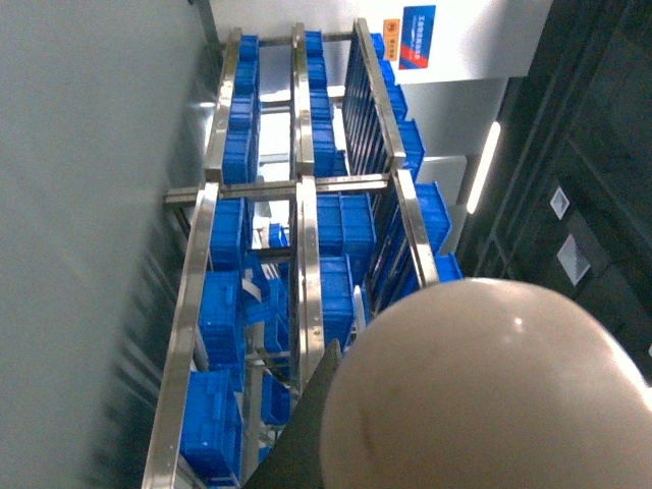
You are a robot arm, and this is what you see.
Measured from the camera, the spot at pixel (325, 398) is 9.8 centimeters away.
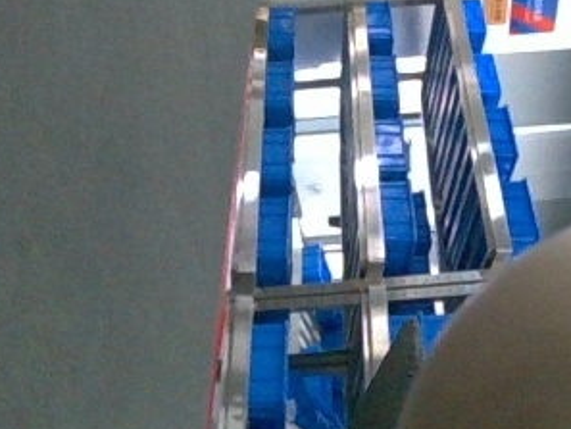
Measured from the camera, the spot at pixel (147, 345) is 53.9 centimeters away.
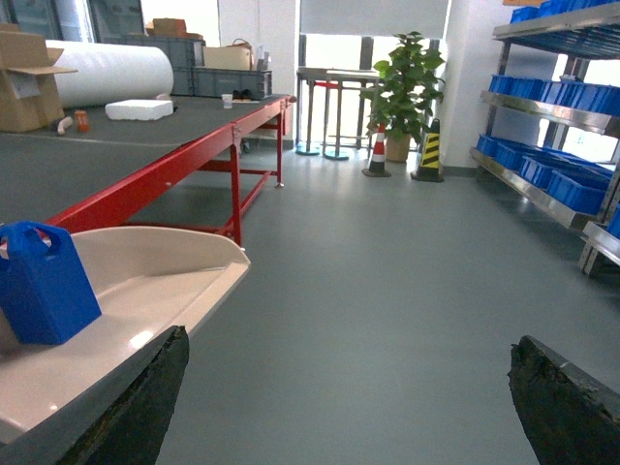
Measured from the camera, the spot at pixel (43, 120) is 167.3 centimeters away.
